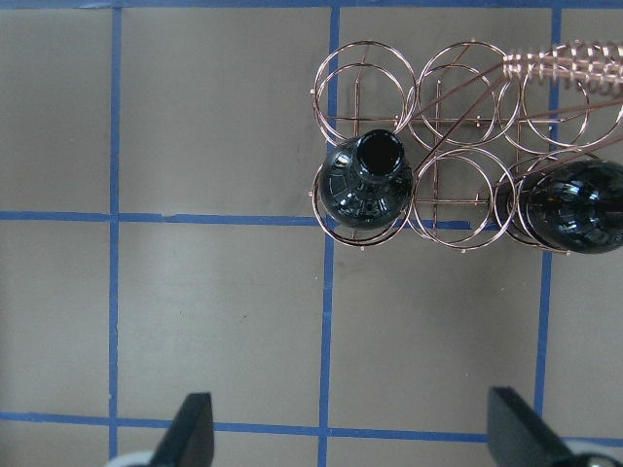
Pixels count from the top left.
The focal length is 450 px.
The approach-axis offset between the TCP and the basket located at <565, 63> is 2.1 centimetres.
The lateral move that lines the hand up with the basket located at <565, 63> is 8.4 centimetres to the right.
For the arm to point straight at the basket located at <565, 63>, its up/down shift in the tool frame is 12.2 centimetres up.
